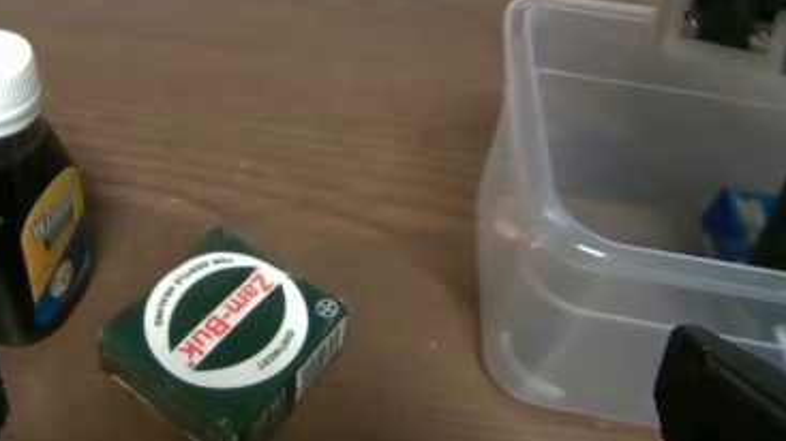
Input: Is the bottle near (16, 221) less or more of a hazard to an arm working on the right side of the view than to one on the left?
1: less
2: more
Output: 1
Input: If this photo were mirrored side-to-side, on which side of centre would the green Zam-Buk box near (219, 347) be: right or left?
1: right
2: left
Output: 1
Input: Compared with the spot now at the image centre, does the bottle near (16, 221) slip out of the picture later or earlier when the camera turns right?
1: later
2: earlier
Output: 2
